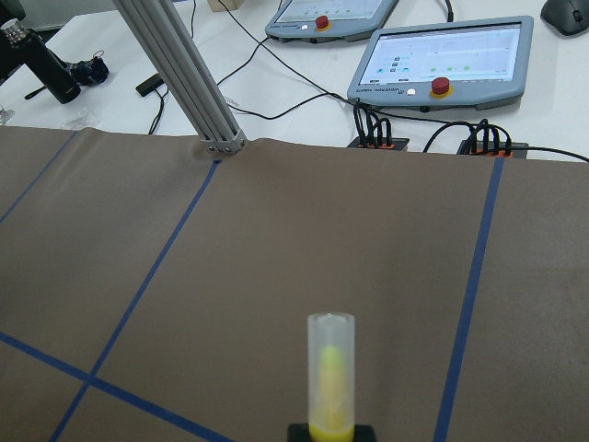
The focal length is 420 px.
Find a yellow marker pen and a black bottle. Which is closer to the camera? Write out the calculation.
Yellow marker pen: at (329, 329), depth ≈ 15.4 cm
Black bottle: at (28, 43), depth ≈ 108.0 cm
Comparison: 15.4 < 108.0
Closer: yellow marker pen
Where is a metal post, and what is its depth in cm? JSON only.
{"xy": [154, 22], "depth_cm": 51.2}
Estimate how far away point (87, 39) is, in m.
1.454
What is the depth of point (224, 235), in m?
0.582
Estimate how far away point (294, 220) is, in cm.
55.7
